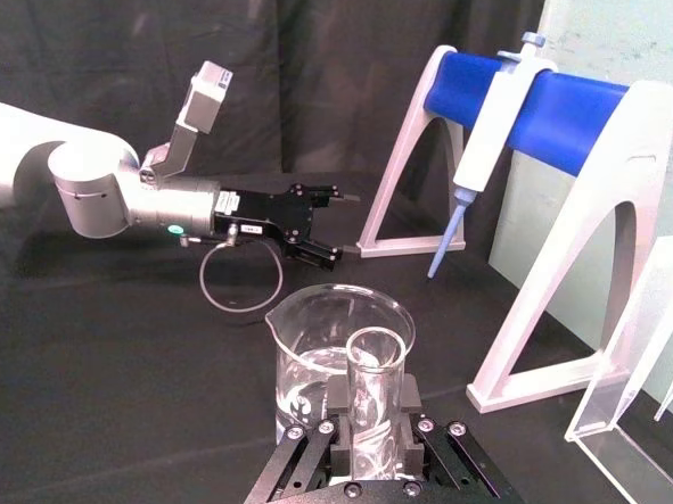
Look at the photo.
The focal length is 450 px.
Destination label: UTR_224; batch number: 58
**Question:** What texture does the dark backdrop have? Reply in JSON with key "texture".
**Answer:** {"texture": "wrinkled fabric"}

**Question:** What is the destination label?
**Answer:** UTR_224

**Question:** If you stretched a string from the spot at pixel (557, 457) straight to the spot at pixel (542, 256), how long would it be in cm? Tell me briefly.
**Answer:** approx 16.5 centimeters

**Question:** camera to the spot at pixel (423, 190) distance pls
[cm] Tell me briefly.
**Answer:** Somewhere near 97.7 centimeters.

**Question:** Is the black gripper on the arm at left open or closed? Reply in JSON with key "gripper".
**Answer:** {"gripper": "open"}

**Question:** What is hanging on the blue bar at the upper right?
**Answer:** It is a pipette with a white body and a blue tip.

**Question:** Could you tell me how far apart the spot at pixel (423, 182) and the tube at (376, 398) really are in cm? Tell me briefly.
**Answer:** Around 87.1 centimeters.

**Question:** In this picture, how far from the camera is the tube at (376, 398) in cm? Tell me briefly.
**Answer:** Around 13.7 centimeters.

